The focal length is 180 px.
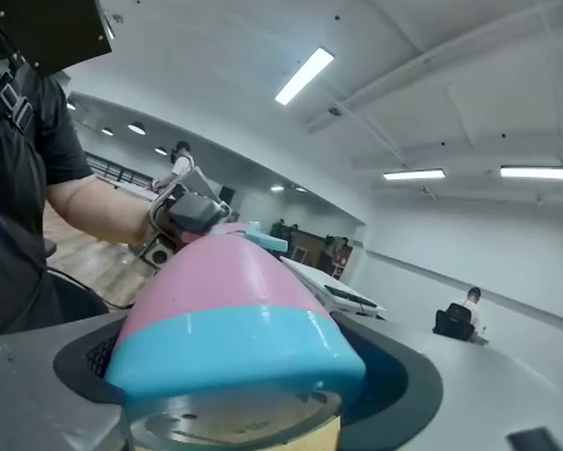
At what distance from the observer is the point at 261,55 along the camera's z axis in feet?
8.83

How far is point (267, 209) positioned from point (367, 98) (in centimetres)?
446.6

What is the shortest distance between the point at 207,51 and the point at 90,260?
13.995 ft

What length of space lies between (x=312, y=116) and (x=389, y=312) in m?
5.40

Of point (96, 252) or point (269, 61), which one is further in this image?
point (269, 61)

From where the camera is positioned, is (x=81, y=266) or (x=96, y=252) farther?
(x=96, y=252)

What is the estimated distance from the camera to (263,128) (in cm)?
413.8

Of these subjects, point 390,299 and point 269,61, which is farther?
point 390,299

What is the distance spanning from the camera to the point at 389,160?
4305 millimetres

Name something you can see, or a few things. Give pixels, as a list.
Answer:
- bottle (218, 301)

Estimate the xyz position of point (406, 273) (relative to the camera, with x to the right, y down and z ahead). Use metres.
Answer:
(3.355, 1.259, 4.588)

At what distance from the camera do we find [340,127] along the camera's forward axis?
4.06 meters

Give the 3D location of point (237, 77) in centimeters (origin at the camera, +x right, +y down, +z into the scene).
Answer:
(-84.6, -333.1, 335.8)

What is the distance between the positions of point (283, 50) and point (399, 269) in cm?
571.7

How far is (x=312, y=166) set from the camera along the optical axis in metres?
4.90

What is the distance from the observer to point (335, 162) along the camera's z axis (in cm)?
520.2

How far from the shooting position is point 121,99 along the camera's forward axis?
2.59m

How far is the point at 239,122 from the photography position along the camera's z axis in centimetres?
386.4
